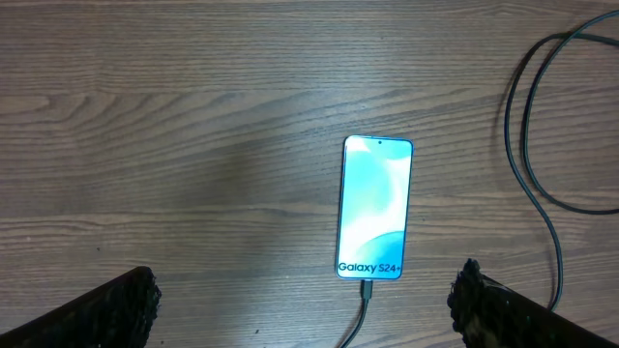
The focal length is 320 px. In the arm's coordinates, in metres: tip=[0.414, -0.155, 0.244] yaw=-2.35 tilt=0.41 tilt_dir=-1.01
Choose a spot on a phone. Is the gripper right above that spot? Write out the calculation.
Phone: pixel (377, 167)
Where the gripper would land: (286, 191)
Offset right in the image ≈ 0.098 m
Offset up in the image ≈ 0.026 m
Image right, in the arm's axes = (cos(yaw), sin(yaw)) = (cos(-2.35), sin(-2.35)) = (-0.703, -0.711)
Image up, in the arm's axes = (-sin(yaw), cos(yaw)) = (0.711, -0.703)
Move = offset right * image right + offset up * image up = 0.098 * (-0.703, -0.711) + 0.026 * (0.711, -0.703) = (-0.050, -0.088) m
Goal = tip + move = (0.414, -0.155) + (-0.050, -0.088) = (0.364, -0.243) m
Length of the move = sqrt((-0.050)^2 + (-0.088)^2) = 0.101 m
Lined up (within 0.02 m)? 0.101 >= 0.02, so no
